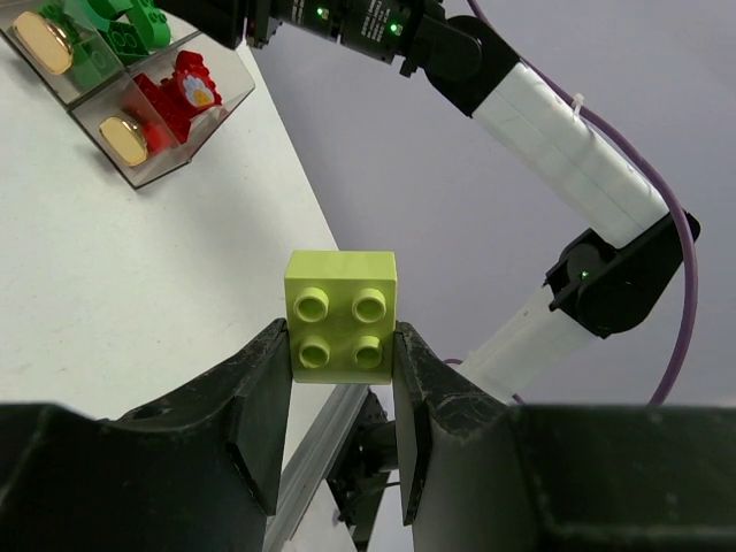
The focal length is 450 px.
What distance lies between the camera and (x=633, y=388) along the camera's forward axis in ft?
2.484

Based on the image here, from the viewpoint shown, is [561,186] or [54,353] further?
[561,186]

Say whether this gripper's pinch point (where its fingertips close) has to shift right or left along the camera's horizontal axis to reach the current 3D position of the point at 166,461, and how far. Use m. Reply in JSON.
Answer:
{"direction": "left", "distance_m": 0.017}

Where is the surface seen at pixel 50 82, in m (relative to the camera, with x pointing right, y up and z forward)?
(-0.239, 0.153, 0.344)

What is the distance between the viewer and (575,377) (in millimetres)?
778

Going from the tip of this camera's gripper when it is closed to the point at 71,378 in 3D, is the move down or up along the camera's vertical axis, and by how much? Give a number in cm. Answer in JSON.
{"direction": "down", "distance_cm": 4.8}

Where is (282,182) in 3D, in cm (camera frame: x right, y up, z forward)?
(-11.4, 14.4, 66.6)

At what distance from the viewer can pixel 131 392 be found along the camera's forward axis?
0.330 meters

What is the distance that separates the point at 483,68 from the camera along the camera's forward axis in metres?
0.359

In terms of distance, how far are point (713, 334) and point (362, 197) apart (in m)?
0.595

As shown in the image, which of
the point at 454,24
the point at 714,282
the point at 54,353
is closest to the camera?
the point at 54,353

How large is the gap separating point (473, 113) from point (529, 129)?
0.048 meters

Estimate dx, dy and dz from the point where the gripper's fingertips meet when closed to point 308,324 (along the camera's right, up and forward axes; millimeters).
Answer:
(-10, 4, -17)

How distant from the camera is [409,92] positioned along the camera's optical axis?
2.403 feet

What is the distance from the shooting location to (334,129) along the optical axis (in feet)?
2.555

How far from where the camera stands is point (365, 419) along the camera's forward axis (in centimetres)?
64.1

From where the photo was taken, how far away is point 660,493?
0.097 feet

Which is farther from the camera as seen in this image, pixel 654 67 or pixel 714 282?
pixel 714 282

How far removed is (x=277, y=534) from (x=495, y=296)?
0.531 metres

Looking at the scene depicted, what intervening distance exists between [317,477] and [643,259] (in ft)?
1.289

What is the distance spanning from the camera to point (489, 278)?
786mm

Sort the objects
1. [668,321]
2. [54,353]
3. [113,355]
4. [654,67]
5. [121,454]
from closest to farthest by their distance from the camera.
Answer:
[121,454] → [54,353] → [113,355] → [654,67] → [668,321]

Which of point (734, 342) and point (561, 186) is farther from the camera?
point (734, 342)

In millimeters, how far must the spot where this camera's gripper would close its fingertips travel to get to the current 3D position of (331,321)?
18

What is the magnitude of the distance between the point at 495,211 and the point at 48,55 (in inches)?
24.61

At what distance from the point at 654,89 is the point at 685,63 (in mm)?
44

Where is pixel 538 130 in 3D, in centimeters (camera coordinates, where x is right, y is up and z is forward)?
(14.8, 12.4, 37.1)
